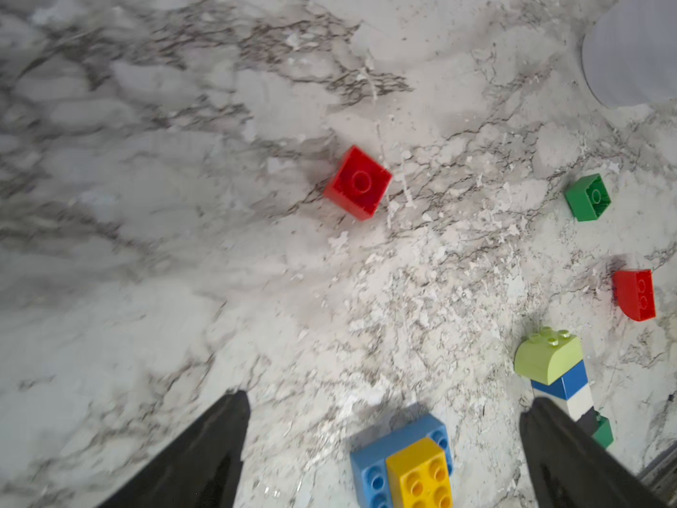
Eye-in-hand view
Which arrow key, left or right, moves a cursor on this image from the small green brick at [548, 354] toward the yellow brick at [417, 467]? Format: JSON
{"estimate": "left"}
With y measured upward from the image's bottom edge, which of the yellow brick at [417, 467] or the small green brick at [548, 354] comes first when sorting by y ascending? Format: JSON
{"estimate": "the yellow brick"}
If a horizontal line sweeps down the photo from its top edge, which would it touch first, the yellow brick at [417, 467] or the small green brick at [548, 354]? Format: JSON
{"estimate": "the small green brick"}
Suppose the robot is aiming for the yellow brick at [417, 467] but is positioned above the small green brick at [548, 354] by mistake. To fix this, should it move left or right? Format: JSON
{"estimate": "left"}
